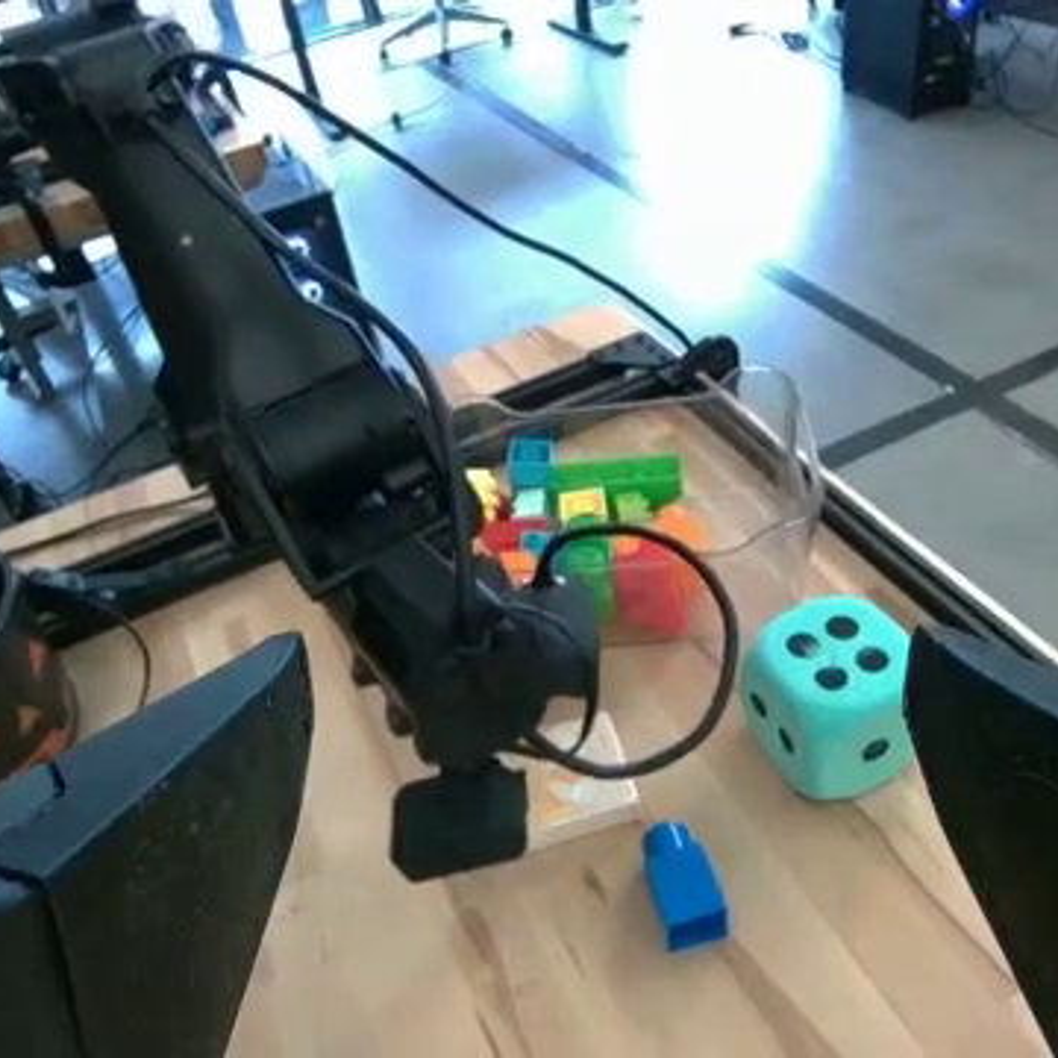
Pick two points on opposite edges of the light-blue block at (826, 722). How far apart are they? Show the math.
True size ≈ 10.8 cm
Edges: (820, 597), (831, 797)
Apparent size = √((831 - 820)² + (797 - 597)²) = 200 px
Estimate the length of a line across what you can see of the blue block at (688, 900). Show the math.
True size ≈ 6.2 cm
Edges: (666, 821), (701, 945)
Apparent size = √((701 - 666)² + (945 - 821)²) = 129 px
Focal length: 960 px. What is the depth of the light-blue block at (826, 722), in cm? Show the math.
Depth = focal length · true size / apparent size = 960 · 10.8 / 200 = 51.8 cm
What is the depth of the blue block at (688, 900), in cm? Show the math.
Depth = focal length · true size / apparent size = 960 · 6.2 / 129 = 46.1 cm
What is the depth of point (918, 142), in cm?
327.5
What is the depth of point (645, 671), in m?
0.623
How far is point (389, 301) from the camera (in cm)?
301.6
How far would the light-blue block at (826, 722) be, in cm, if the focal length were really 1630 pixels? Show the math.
Depth = focal length · true size / apparent size = 1630 · 10.8 / 200 = 88.0 cm
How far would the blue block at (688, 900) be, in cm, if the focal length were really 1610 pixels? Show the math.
Depth = focal length · true size / apparent size = 1610 · 6.2 / 129 = 77.4 cm
